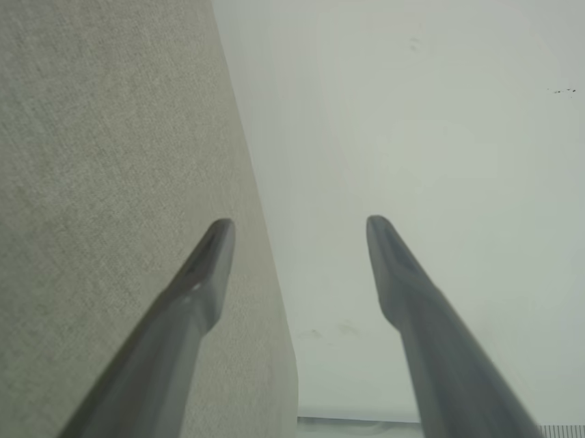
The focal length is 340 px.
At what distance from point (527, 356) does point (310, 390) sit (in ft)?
2.251

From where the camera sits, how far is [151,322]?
0.073 meters

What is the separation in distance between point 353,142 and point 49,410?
1.885ft

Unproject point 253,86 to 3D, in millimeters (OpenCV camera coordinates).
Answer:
(-70, -238, 593)

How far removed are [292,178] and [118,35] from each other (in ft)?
1.683

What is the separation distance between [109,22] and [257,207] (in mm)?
275

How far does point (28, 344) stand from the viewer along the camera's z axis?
142 millimetres

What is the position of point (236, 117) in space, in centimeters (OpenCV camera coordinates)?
(-6.2, -11.4, 37.1)

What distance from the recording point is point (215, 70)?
1.043 feet

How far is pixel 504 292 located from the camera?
2.618ft

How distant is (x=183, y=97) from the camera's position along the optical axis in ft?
0.840

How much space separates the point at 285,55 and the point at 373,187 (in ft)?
0.999

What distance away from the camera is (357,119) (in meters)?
0.600

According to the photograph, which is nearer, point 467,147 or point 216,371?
point 216,371

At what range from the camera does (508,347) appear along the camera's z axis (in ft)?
2.949

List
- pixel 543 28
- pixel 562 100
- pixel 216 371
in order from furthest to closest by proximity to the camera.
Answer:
pixel 562 100, pixel 543 28, pixel 216 371

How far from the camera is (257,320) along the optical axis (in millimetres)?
412

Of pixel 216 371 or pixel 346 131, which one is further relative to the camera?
pixel 346 131

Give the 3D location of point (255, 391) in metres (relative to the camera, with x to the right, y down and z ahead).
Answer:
(-0.043, 0.203, 0.400)

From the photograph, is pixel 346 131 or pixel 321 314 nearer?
pixel 346 131

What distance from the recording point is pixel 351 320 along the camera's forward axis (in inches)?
36.62

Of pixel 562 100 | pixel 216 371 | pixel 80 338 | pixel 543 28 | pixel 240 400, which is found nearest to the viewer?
pixel 80 338

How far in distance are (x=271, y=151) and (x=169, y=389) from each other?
0.618 m
